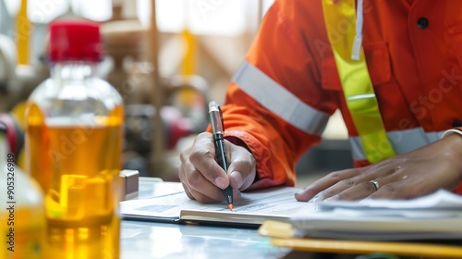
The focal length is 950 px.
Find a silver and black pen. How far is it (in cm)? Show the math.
Pixel: (220, 145)
Edge pixels: (212, 101), (231, 210)
Size in pixels = sqrt((231 - 212)^2 + (210 - 101)^2) = 111 px
Actual size: about 13.2 cm
Depth = focal length * actual size / size in pixels = 950 * 13.2 / 111 = 113.0 cm
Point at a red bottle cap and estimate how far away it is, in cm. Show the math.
Pixel: (74, 41)
Edge pixels: (50, 40), (101, 43)
Size in pixels = sqrt((101 - 50)^2 + (43 - 40)^2) = 51 px
Actual size: about 4.1 cm
Depth = focal length * actual size / size in pixels = 950 * 4.1 / 51 = 76.4 cm
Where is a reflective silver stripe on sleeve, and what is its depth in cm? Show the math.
Pixel: (279, 100)
Edge pixels: (237, 71), (323, 129)
Size in pixels = sqrt((323 - 237)^2 + (129 - 71)^2) = 104 px
Actual size: about 14.6 cm
Depth = focal length * actual size / size in pixels = 950 * 14.6 / 104 = 133.4 cm
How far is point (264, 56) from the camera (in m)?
1.345
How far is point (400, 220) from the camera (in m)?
0.800
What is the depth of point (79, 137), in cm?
82.0
